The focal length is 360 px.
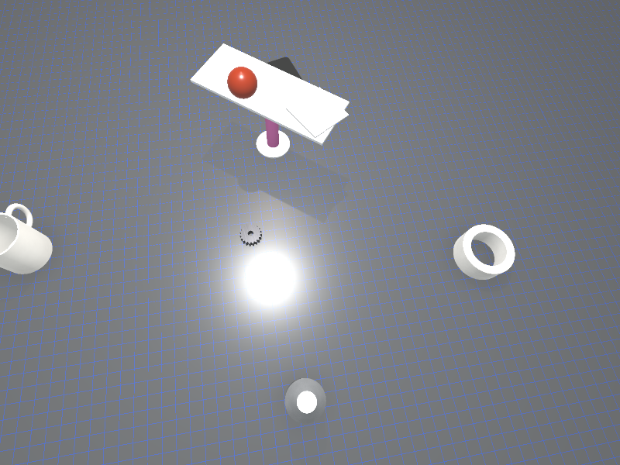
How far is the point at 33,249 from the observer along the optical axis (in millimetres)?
689

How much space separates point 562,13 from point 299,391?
136.3 centimetres

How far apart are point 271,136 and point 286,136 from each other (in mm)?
66

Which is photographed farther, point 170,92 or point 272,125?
point 170,92

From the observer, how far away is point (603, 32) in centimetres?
110.0

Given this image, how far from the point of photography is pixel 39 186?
2.608 ft

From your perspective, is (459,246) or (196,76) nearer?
(196,76)

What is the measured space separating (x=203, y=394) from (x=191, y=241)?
1.002 feet

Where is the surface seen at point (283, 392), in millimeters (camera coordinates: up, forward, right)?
(-299, 666, -50)

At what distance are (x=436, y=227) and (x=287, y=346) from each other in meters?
0.423

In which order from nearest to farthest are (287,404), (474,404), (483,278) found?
1. (287,404)
2. (474,404)
3. (483,278)

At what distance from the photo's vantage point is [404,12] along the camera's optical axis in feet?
3.552

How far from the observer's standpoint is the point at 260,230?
768mm

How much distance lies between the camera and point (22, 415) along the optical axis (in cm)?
62.8

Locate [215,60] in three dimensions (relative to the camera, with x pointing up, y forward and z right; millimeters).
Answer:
(351, 729, -192)

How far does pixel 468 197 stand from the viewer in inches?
33.43

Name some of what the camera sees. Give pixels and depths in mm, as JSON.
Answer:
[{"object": "bottle", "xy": [304, 401], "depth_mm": 532}, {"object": "mug", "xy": [25, 245], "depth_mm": 668}, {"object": "gear", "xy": [249, 231], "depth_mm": 767}, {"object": "tile", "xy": [317, 111], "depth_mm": 691}]

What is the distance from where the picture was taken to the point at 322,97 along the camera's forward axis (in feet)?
2.314
